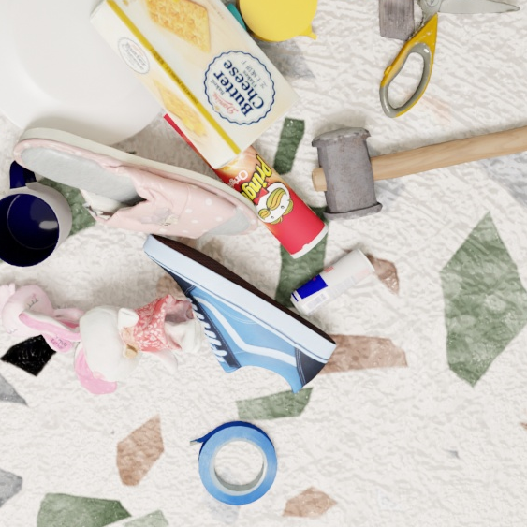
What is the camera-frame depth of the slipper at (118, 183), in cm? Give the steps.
Opposite edges: (13, 152), (256, 228)
Physical span across the view ≈ 26.6 cm
Apparent span = √((256 - 13)² + (228 - 152)²) = 255 px
Focal length ≈ 860 px
Distance from the camera = focal length × physical span / apparent span = 860 × 26.6 / 255 = 89.7 cm
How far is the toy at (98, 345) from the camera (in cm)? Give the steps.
Opposite edges: (18, 322), (192, 305)
Physical span across the view ≈ 18.7 cm
Apparent span = √((192 - 18)² + (322 - 305)²) = 175 px
Distance from the camera = focal length × physical span / apparent span = 860 × 18.7 / 175 = 91.9 cm
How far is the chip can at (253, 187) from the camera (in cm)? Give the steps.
Opposite edges: (167, 113), (303, 254)
Physical span across the view ≈ 21.4 cm
Apparent span = √((303 - 167)² + (254 - 113)²) = 196 px
Distance from the camera = focal length × physical span / apparent span = 860 × 21.4 / 196 = 93.9 cm
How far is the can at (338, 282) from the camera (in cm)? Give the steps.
Opposite edges: (294, 306), (367, 257)
Physical span across the view ≈ 9.8 cm
Apparent span = √((367 - 294)² + (306 - 257)²) = 88 px
Distance from the camera = focal length × physical span / apparent span = 860 × 9.8 / 88 = 95.8 cm
